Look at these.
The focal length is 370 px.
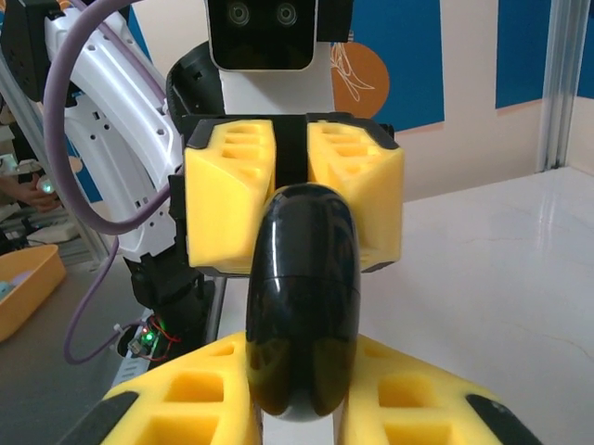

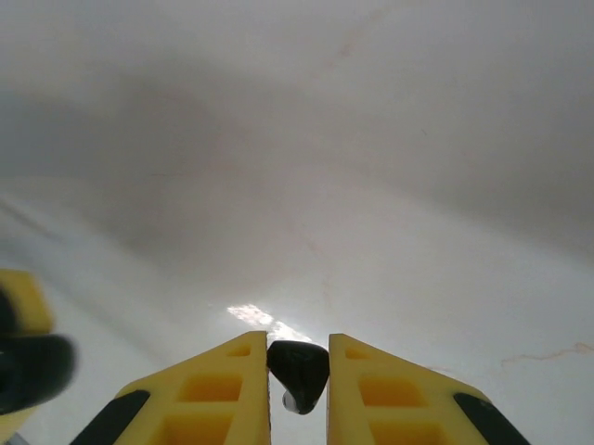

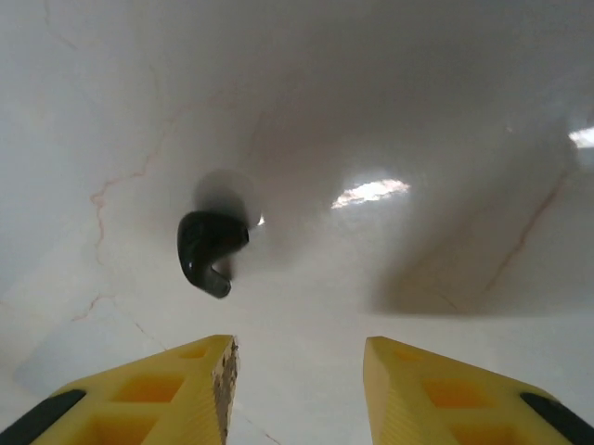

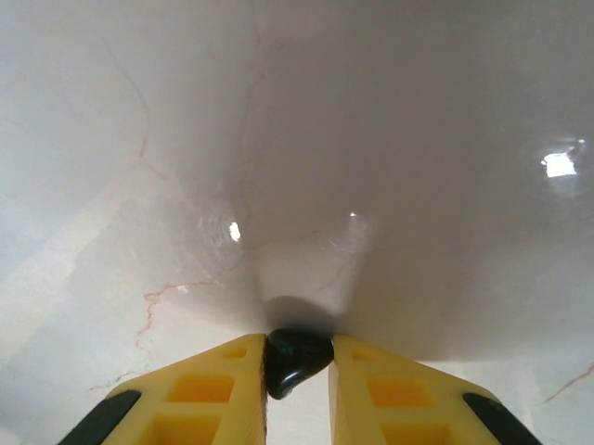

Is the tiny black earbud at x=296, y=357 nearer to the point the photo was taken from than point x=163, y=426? no
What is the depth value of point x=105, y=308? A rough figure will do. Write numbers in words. eleven centimetres
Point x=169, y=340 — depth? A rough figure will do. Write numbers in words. eleven centimetres
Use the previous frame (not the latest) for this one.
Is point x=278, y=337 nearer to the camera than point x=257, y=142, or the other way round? point x=257, y=142
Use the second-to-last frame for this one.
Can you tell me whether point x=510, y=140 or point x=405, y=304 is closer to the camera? point x=510, y=140
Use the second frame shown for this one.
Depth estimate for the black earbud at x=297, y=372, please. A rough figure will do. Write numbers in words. nine centimetres
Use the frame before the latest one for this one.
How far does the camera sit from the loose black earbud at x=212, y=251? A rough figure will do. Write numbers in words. nine centimetres
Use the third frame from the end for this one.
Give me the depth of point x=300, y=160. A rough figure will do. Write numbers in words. nineteen centimetres
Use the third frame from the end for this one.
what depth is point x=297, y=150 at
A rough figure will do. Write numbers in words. nineteen centimetres
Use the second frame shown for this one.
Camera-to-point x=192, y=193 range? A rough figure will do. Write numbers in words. twenty-two centimetres
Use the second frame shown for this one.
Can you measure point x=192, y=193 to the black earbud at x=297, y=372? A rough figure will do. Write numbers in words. fifteen centimetres
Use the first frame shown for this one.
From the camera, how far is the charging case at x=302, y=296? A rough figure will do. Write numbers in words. six centimetres
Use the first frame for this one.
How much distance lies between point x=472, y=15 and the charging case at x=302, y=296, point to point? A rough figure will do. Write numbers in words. seventy-nine centimetres
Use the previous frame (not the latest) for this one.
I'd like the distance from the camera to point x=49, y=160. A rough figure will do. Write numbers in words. nine centimetres
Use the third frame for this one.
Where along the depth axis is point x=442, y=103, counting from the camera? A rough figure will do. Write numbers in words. six centimetres
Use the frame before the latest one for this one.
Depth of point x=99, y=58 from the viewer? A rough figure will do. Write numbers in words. seven centimetres
